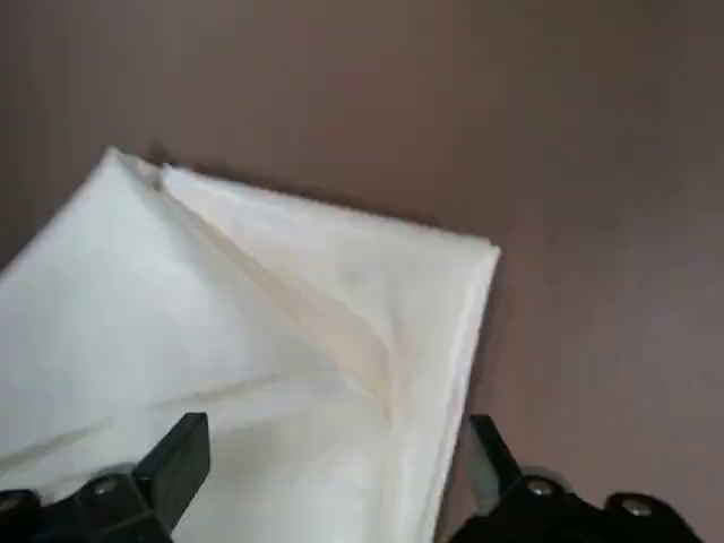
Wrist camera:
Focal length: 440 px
Q1. I'd like the distance from the camera to the surface at column 661, row 123. (Unit: inches)
A1. around 9.8 in

Q2. I'd like the distance from the camera to the surface at column 460, row 51. (Unit: inches)
A2. around 9.8 in

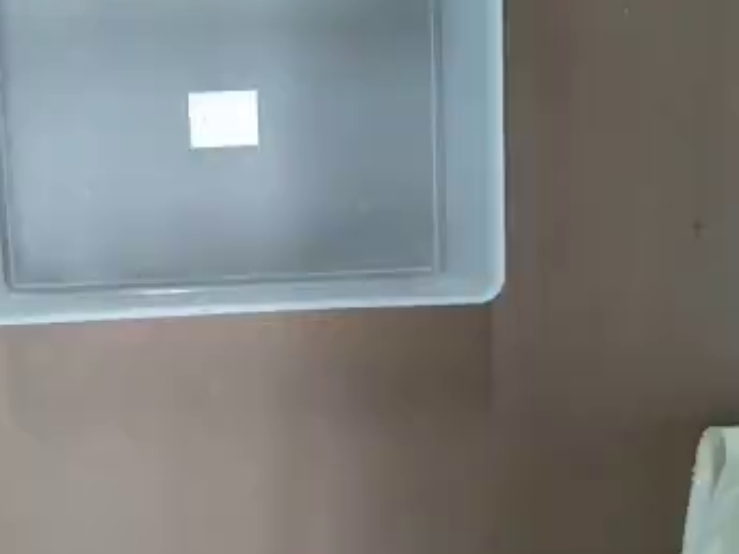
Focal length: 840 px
Q3. I'd like the distance from the camera to the surface at column 271, row 187. (Unit: inches)
A3. around 22.5 in

Q4. I'd like the distance from the camera to the surface at column 5, row 425. (Unit: inches)
A4. around 21.5 in

